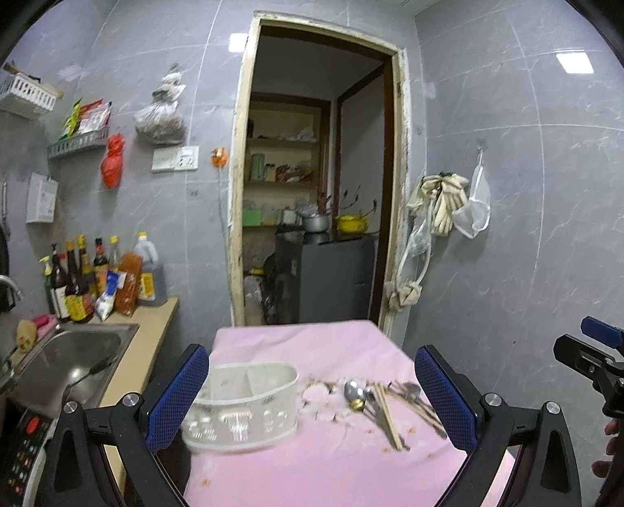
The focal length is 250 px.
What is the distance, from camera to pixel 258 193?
2.17m

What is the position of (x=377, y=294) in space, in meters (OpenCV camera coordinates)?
(0.336, 0.205, 1.239)

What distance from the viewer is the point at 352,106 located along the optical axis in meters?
1.75

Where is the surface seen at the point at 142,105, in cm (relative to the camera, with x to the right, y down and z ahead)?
(-61.3, -56.2, 64.3)

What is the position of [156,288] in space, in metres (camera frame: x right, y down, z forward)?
(-0.521, 0.106, 0.721)

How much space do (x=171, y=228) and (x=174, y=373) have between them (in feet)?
2.77

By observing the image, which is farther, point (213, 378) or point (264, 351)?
point (264, 351)

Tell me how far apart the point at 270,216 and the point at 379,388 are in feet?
6.21

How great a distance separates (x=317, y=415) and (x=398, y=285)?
0.75 meters

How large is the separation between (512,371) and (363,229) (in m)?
1.20

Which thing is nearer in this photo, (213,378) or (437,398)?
(437,398)

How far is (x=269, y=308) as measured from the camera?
76.67 inches

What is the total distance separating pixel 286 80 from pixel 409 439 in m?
2.48

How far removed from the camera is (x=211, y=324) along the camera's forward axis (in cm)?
89.7

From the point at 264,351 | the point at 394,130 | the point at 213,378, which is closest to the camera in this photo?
the point at 213,378

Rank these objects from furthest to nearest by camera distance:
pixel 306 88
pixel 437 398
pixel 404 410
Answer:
pixel 306 88
pixel 404 410
pixel 437 398

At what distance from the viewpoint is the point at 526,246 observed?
1.932 ft

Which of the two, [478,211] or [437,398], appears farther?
[478,211]

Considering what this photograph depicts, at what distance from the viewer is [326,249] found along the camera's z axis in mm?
1389

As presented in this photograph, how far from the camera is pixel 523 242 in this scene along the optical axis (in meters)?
0.60

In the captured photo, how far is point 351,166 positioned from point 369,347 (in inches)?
60.32

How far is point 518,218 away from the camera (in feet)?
2.02

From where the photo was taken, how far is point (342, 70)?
181.2 cm
